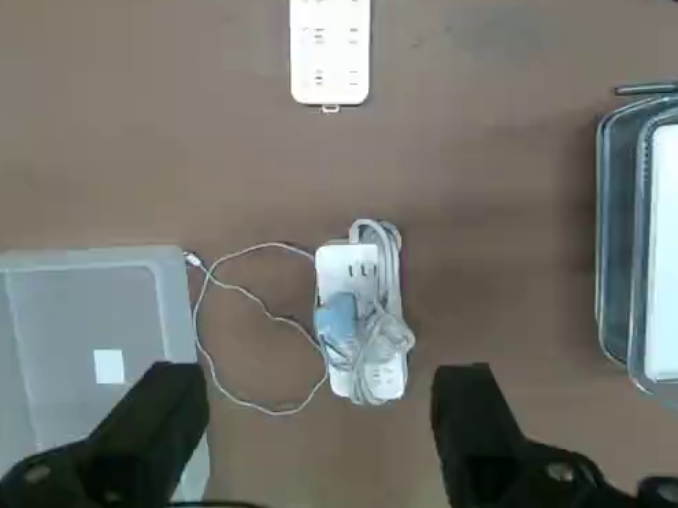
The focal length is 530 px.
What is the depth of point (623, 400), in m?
0.641
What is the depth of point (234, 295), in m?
0.620
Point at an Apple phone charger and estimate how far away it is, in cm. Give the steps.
Pixel: (110, 364)
Opposite edges: (109, 349), (109, 384)
Apparent size = 384 - 349 = 35 px
Real size ≈ 4.4 cm
Depth = focal length * real size / apparent size = 530 * 4.4 / 35 = 66.6 cm
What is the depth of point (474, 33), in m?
0.559
